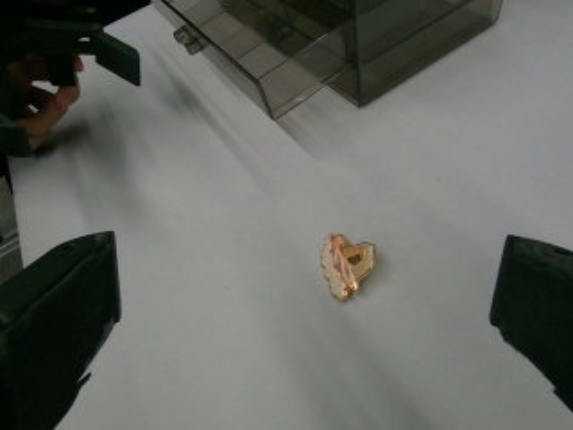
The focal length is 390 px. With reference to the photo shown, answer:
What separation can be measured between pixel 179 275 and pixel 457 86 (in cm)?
22.6

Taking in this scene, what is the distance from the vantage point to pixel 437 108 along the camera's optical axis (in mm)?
268

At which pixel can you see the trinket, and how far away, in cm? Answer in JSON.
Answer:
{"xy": [346, 264], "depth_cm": 20.7}

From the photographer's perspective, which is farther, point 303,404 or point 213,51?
point 213,51

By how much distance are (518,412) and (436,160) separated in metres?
0.140

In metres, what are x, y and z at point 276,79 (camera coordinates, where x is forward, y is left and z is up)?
(0.231, 0.006, 0.081)

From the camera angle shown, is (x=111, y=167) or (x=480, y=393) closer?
(x=480, y=393)

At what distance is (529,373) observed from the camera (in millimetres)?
170

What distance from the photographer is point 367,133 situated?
0.268 meters

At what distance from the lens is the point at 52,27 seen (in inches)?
9.86

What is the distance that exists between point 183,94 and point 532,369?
0.313 metres

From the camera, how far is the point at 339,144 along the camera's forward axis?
26.8 centimetres

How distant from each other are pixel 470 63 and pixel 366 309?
200 millimetres

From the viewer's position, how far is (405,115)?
0.888ft

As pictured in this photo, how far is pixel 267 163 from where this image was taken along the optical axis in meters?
0.272

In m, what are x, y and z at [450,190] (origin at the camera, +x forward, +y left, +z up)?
(0.228, -0.094, 0.014)

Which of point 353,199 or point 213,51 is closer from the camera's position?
point 353,199

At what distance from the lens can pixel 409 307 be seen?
0.196 metres
